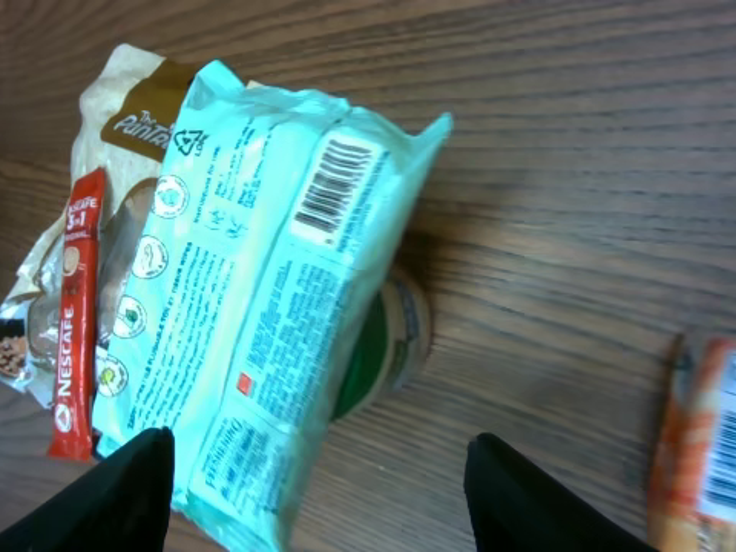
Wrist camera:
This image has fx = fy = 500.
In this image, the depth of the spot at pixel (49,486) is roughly 0.309 meters.
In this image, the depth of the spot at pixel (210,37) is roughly 0.275 meters.
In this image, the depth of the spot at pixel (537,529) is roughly 0.068 meters.
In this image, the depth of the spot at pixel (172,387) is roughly 0.140 meters.
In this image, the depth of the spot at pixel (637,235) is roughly 0.195 meters.
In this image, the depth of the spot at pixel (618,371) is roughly 0.195 meters.
